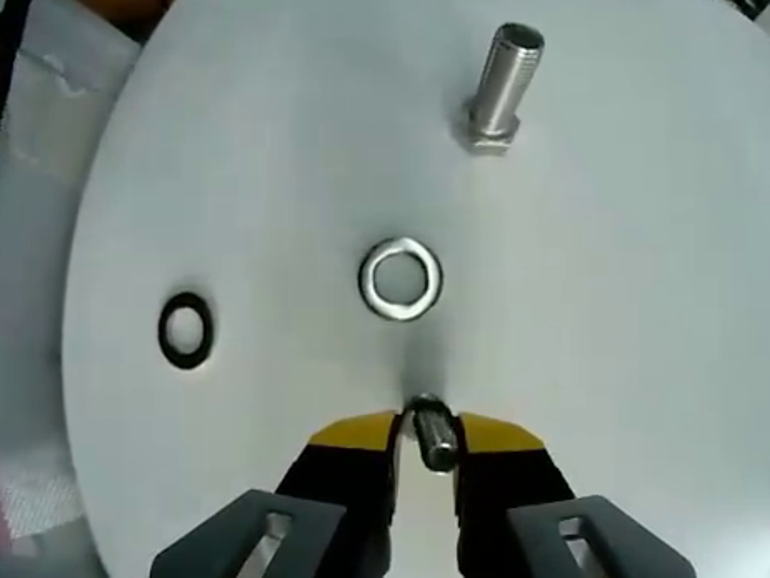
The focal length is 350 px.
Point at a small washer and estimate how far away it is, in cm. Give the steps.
Location: (400, 312)
Endpoints: (400, 239), (400, 320)
Apparent size = 320 - 239 = 81 px
Actual size ≈ 3.4 cm
Depth = focal length * actual size / apparent size = 350 * 3.4 / 81 = 14.7 cm
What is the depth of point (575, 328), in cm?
14.5
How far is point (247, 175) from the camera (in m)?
0.159
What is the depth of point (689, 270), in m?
0.155
